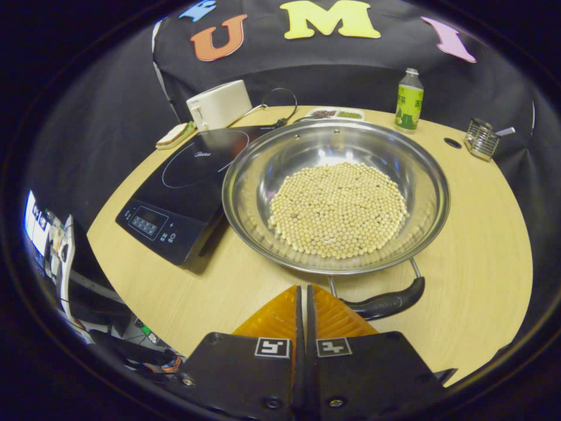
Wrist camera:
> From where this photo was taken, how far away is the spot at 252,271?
It's 0.223 meters away.
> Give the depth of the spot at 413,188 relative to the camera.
About 0.211 meters.
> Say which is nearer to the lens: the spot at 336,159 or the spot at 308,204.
The spot at 308,204 is nearer the lens.
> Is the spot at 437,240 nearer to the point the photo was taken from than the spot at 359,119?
Yes.
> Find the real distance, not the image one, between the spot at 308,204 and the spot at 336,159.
approx 0.115 meters
